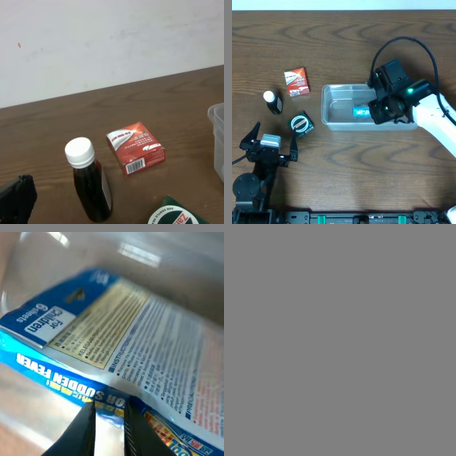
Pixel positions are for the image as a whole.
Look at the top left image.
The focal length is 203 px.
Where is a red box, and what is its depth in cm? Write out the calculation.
Pixel: (136, 148)
Edge pixels: (116, 155), (155, 139)
Apparent span = √((155 − 116)² + (155 − 139)²) = 42 px
Actual span ≈ 6.9 cm
Distance from the camera = focal length × actual span / apparent span = 203 × 6.9 / 42 = 33.4 cm
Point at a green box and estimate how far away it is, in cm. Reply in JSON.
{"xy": [174, 214], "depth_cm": 22.6}
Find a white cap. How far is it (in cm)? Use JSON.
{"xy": [79, 151], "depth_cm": 21.8}
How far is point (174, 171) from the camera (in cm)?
31.1
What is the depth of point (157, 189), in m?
0.287
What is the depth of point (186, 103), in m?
0.471
